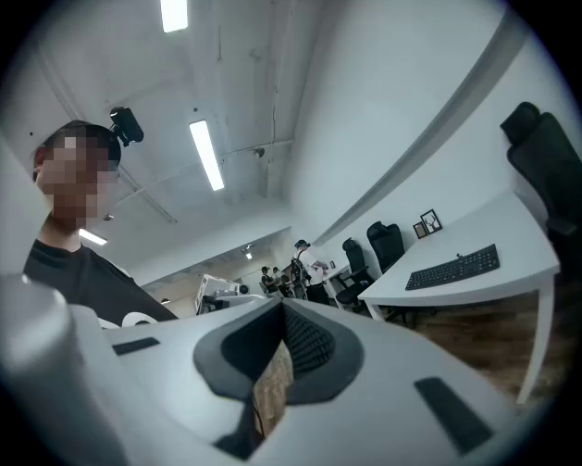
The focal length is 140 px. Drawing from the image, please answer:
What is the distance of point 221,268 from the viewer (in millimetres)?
4570

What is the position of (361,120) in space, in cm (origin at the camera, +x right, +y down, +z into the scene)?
(68.2, -107.3, 104.9)

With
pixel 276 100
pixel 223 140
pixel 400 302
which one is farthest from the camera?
pixel 223 140

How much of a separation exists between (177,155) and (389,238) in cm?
302.8

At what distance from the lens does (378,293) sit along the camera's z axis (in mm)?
708

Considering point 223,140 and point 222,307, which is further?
point 223,140

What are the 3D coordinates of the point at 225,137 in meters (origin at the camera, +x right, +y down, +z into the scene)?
(-0.987, -1.439, 1.746)

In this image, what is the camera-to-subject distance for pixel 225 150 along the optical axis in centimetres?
193.7

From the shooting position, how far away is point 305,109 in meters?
1.569

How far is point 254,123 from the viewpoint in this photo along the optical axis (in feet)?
5.806

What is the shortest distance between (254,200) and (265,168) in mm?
1017

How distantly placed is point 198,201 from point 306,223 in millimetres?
2443

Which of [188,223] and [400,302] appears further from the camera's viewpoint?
[188,223]

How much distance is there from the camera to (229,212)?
10.383 feet

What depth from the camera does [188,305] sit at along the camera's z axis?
3834 millimetres

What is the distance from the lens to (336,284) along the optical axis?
2265mm

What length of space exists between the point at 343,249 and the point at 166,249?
3.701 metres
